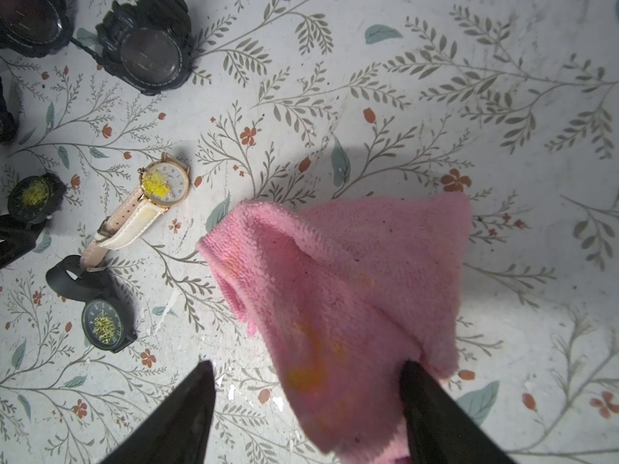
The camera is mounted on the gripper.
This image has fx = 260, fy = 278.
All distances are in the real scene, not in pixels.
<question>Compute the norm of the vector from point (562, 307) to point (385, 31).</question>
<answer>About 179 mm</answer>
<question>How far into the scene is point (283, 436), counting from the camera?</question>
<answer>About 179 mm</answer>
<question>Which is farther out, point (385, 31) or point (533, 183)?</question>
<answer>Point (385, 31)</answer>
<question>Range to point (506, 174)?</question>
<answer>About 144 mm</answer>
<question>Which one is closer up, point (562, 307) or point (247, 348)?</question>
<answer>Point (562, 307)</answer>
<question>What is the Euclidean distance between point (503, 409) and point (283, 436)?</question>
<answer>About 135 mm</answer>
